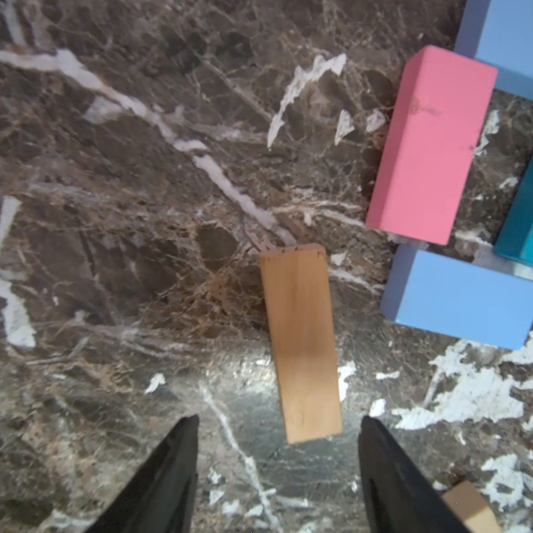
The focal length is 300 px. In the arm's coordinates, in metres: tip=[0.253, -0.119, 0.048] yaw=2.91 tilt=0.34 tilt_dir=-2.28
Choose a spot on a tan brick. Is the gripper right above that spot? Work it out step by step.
Tan brick: pixel (300, 341)
Going straight down, the gripper lands at: (265, 372)
Offset right in the picture ≈ 0.012 m
Offset up in the picture ≈ 0.019 m
Picture right, in the arm's axes = (cos(yaw), sin(yaw)) = (cos(2.91), sin(2.91)) = (-0.973, 0.230)
Picture up, in the arm's axes = (-sin(yaw), cos(yaw)) = (-0.230, -0.973)
Move = offset right × picture right + offset up × picture up = 0.012 × (-0.973, 0.230) + 0.019 × (-0.230, -0.973) = (-0.016, -0.016) m
Target = tip + move = (0.253, -0.119) + (-0.016, -0.016) = (0.237, -0.135) m
Distance to move = √((-0.016)² + (-0.016)²) = 0.023 m
Lined up (within 0.02 m)? 0.023 ≥ 0.02, so no
